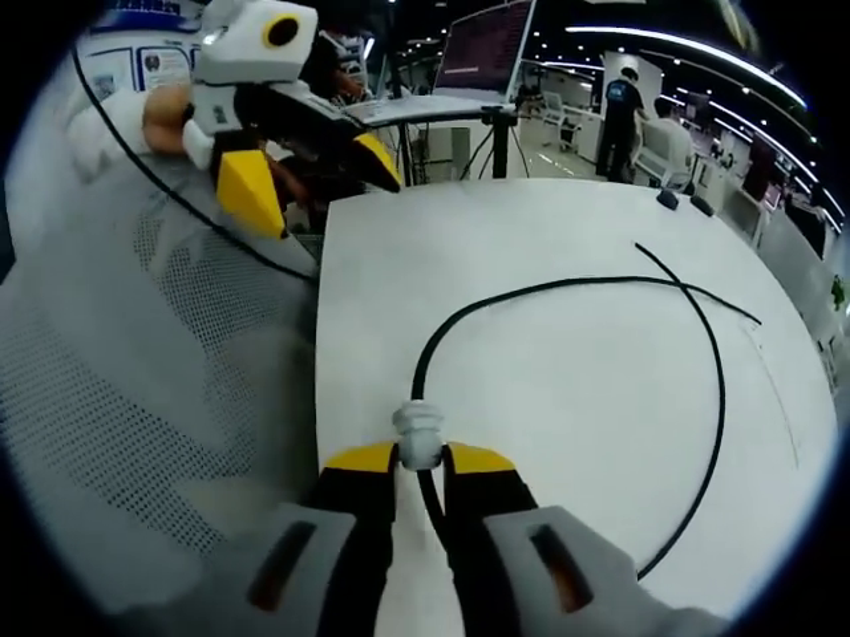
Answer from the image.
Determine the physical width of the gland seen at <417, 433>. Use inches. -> 0.7 inches
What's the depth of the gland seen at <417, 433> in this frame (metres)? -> 0.115 metres
